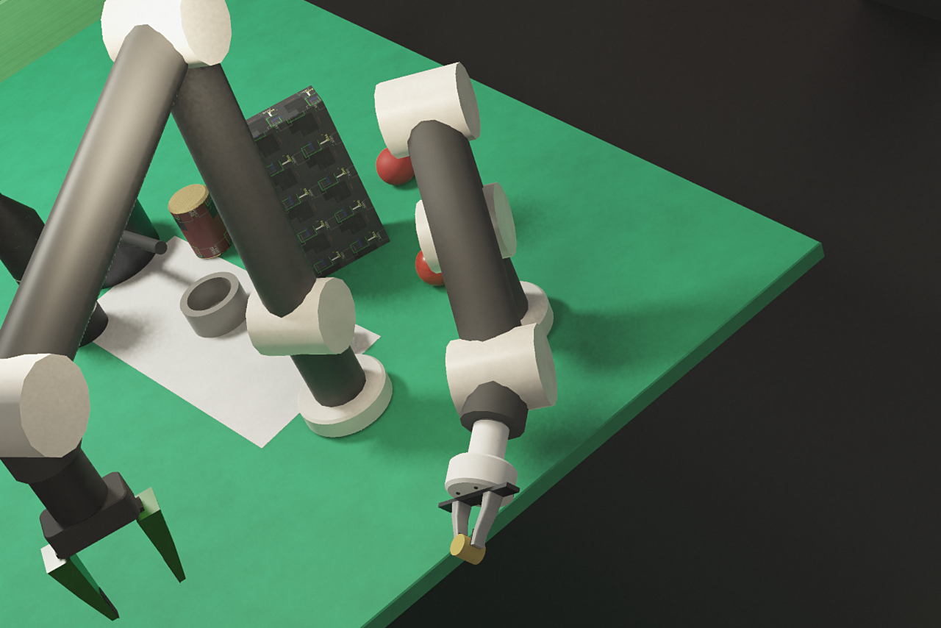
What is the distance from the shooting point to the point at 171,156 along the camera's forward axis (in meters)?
2.68

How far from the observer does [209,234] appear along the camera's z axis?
2344mm

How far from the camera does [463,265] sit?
1.70m

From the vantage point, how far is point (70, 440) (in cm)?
138.6

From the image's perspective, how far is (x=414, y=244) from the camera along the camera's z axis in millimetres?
2222

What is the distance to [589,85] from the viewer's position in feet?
12.05

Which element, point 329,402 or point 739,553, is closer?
point 329,402

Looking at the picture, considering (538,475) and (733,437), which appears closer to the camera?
(538,475)

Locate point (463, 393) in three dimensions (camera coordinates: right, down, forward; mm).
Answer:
(-8, 93, 1651)

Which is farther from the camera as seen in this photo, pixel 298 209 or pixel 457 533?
pixel 298 209

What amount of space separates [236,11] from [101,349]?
1038 mm

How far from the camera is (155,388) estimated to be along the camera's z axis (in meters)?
2.17

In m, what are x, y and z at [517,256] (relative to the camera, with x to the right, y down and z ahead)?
(0.070, -0.087, 2.116)

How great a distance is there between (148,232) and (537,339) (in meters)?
1.02

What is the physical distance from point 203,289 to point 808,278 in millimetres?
1293

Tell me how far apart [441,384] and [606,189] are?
1.418 ft

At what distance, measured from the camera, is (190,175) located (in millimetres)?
2602

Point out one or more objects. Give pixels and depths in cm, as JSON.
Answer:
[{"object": "cylinder", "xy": [466, 549], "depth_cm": 156.6}]
